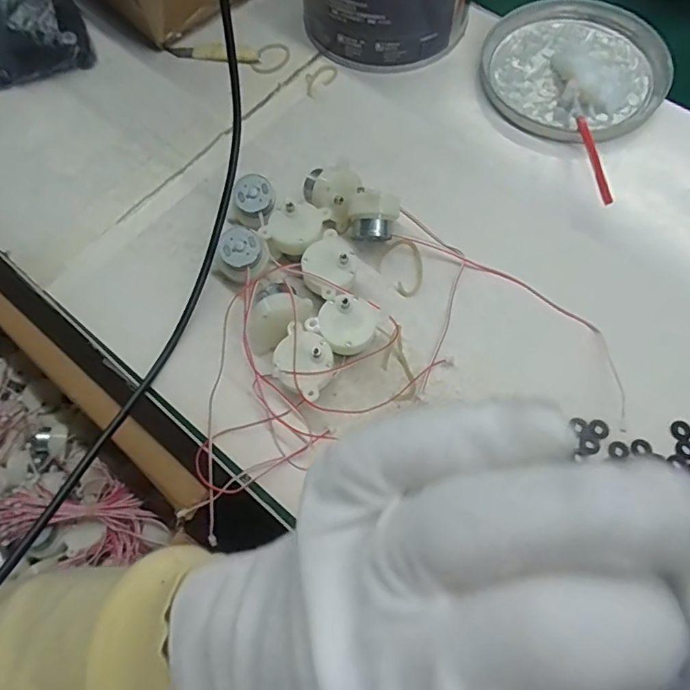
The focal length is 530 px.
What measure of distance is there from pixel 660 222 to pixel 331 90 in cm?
24.6

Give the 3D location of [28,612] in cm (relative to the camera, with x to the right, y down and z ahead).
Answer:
(-13.3, 11.2, 22.2)

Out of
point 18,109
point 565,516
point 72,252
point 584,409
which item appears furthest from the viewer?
point 18,109

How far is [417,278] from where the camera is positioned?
1.076ft

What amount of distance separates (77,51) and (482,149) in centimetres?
31.2

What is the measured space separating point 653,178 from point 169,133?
0.334 m

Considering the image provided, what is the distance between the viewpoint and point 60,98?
399mm

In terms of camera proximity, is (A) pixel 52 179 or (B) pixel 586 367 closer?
(B) pixel 586 367

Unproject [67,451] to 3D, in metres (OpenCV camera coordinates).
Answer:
(-0.245, 0.094, 0.468)

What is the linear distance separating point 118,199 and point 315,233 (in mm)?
145

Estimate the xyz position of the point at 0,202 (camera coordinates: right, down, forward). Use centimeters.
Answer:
(-24.0, -9.9, 37.0)

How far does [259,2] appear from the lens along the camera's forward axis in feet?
1.421

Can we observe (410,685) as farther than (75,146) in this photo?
No

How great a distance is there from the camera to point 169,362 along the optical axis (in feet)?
1.032

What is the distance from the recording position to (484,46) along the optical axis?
0.397 meters

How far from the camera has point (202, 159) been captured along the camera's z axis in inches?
14.67

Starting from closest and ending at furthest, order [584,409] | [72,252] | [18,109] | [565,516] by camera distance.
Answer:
[565,516], [584,409], [72,252], [18,109]

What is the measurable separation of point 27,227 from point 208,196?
12.3 centimetres

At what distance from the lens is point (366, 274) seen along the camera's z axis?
0.329 metres

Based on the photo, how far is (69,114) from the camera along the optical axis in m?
0.392

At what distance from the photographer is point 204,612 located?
17.3 cm

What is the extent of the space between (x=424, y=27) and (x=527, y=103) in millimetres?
91

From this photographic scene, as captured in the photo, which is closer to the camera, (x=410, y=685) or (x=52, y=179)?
(x=410, y=685)
